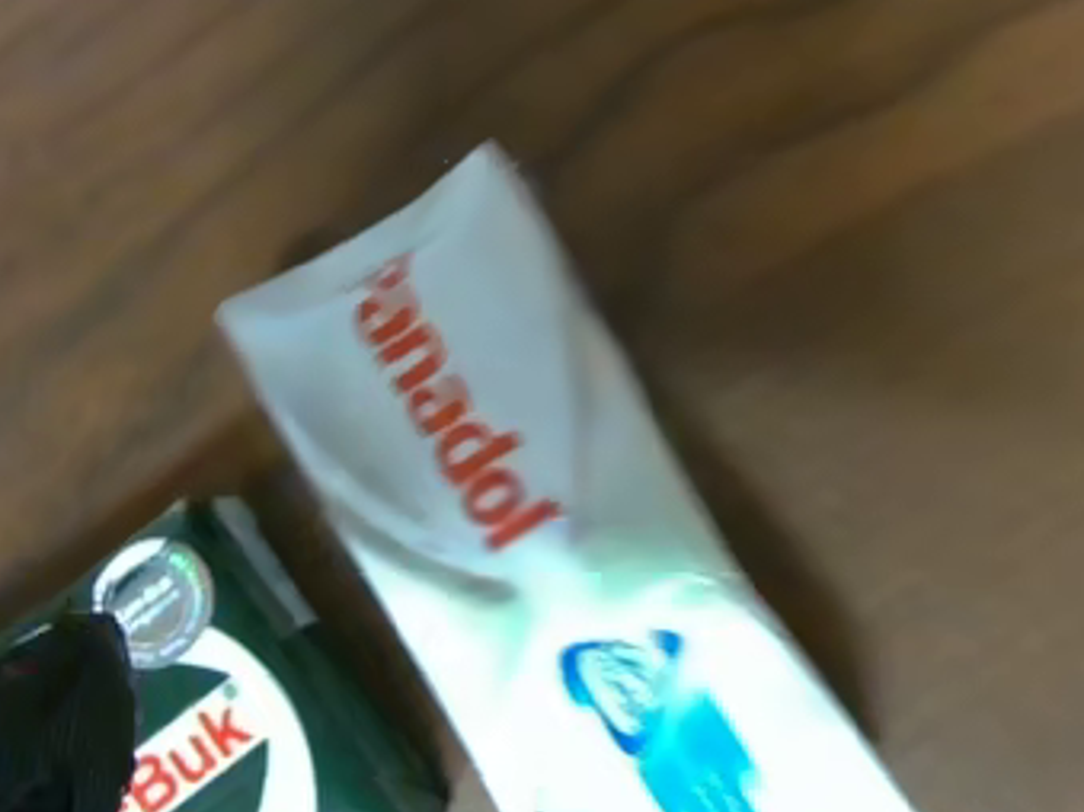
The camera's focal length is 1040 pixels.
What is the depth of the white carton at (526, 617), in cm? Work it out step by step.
Real size ≈ 4.5 cm
Edges: (427, 680), (700, 508)
Apparent size = √((700 − 427)² + (680 − 508)²) = 323 px
Depth = focal length × real size / apparent size = 1040 × 4.5 / 323 = 14.5 cm
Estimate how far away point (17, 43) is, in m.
0.185
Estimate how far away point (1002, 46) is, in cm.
18.6
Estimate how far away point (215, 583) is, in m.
0.148
